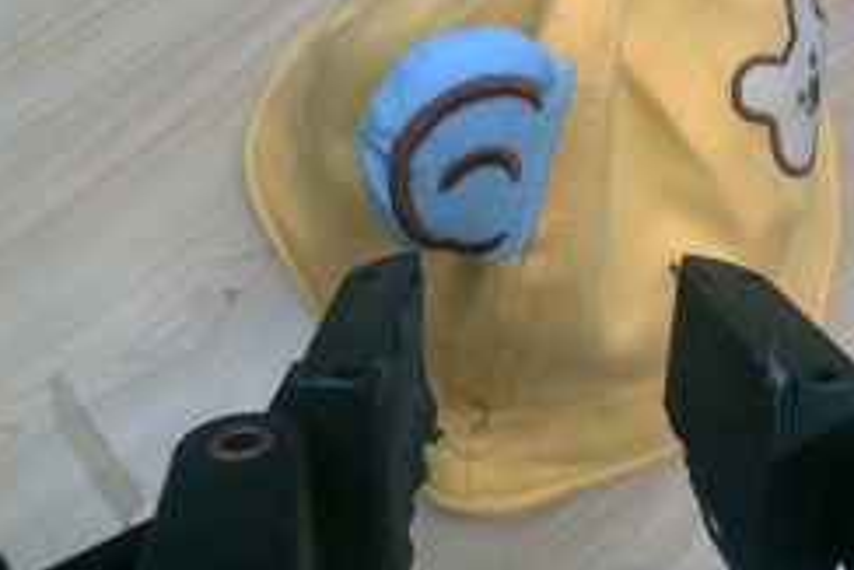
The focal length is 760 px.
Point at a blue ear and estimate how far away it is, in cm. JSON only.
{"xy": [460, 124], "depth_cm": 12.7}
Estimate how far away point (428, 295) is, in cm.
18.2
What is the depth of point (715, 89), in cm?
17.4
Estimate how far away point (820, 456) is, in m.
0.076
